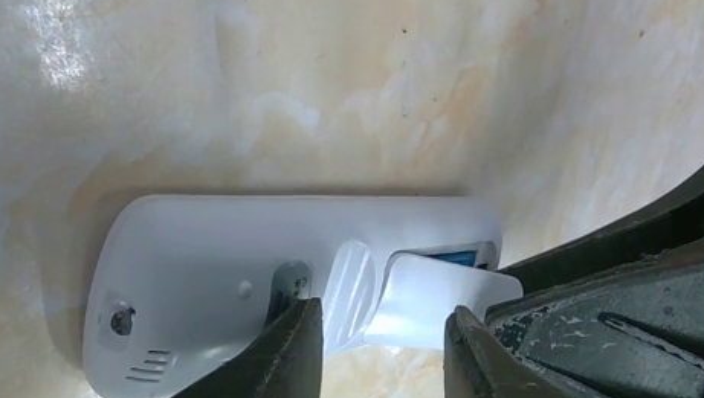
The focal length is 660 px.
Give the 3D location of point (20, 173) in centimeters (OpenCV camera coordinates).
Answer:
(-5.7, -0.4, 11.7)

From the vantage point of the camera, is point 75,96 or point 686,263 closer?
point 75,96

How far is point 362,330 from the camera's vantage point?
0.172 meters

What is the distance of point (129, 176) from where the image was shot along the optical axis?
0.434 ft

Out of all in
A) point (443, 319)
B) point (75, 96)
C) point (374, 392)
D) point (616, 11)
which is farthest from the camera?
point (616, 11)

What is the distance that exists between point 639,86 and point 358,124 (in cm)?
19.4

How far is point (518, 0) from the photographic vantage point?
8.23 inches

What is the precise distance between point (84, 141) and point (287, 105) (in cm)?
4.9

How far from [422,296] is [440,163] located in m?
0.050

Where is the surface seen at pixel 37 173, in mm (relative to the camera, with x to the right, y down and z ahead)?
(-56, -4, 119)

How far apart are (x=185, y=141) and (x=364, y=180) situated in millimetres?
61

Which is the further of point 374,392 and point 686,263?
point 374,392

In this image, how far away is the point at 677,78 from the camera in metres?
0.346

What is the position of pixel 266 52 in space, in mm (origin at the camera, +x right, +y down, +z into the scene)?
(-18, -32, 146)

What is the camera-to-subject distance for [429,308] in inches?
7.21

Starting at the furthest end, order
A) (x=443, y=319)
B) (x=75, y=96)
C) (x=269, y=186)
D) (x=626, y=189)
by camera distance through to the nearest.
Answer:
(x=626, y=189)
(x=443, y=319)
(x=269, y=186)
(x=75, y=96)

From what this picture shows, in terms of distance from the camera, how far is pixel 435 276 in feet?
0.599

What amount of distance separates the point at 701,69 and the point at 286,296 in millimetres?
327

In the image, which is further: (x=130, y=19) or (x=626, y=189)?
(x=626, y=189)

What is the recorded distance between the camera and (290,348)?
111 millimetres

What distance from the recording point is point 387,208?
0.179 metres

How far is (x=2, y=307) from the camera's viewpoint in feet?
0.403

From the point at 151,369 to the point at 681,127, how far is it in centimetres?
35.5
